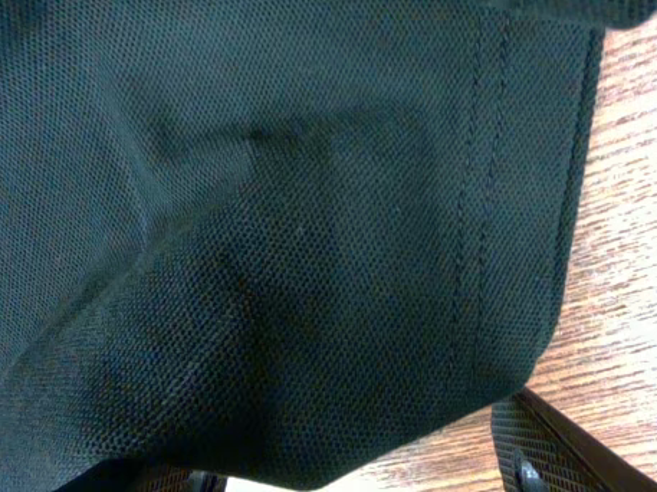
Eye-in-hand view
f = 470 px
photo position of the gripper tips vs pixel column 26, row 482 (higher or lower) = higher
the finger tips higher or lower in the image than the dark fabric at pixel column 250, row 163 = lower
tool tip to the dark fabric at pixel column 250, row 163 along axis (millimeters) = 12
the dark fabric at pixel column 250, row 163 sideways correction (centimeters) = 2.2 left
